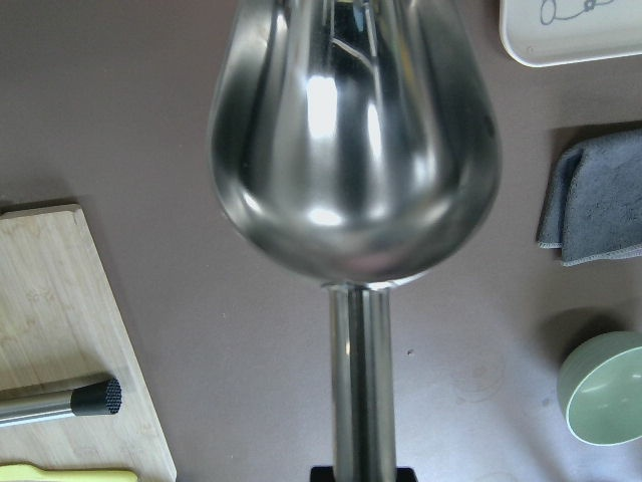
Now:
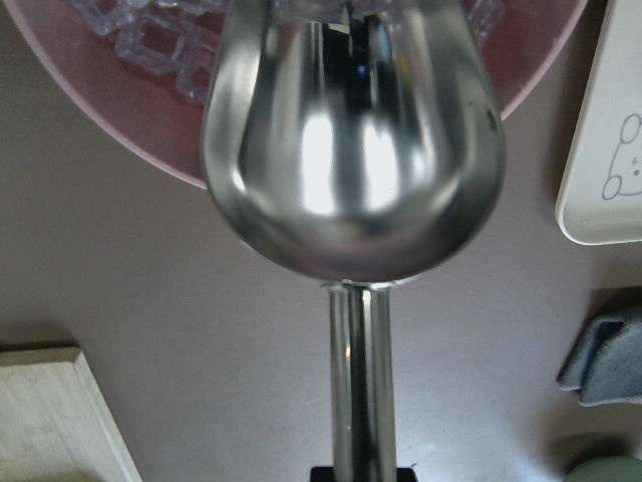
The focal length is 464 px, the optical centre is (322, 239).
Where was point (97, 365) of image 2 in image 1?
[96, 226]
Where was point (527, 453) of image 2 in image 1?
[521, 335]
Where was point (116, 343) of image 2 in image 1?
[113, 200]
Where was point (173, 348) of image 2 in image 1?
[165, 205]
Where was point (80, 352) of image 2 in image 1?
[80, 208]
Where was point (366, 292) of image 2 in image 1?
moved
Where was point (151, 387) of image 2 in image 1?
[147, 253]
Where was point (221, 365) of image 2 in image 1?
[211, 224]
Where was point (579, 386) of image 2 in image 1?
[558, 243]
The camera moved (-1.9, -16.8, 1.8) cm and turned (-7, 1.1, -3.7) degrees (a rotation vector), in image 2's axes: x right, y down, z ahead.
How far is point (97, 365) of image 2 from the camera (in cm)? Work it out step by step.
Same point in image 1: (96, 226)
Lens distortion: small
With the camera's turn undone = (96, 226) rotated by (7, -1.1, 3.7) degrees = (85, 153)
Parallax in y = 153 - 365 = -212 px
Pixels from centre = 153 - 239 = -86 px
Depth = (focal length * move down - pixels from centre * move ahead) / parallax = (464 * (-16.8) - (-86) * 1.8) / (-212) = (-7795.2 - (-154.8)) / (-212) = -7640.4 / (-212) = 36.0 cm
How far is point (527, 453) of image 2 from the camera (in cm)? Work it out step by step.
Same point in image 1: (521, 335)
Lens distortion: small
With the camera's turn undone = (521, 335) rotated by (7, -1.1, 3.7) degrees = (502, 289)
Parallax in y = 289 - 453 = -164 px
Pixels from centre = 289 - 239 = 50 px
Depth = (focal length * move down - pixels from centre * move ahead) / parallax = (464 * (-16.8) - 50 * 1.8) / (-164) = (-7795.2 - 90) / (-164) = -7885.2 / (-164) = 48.1 cm
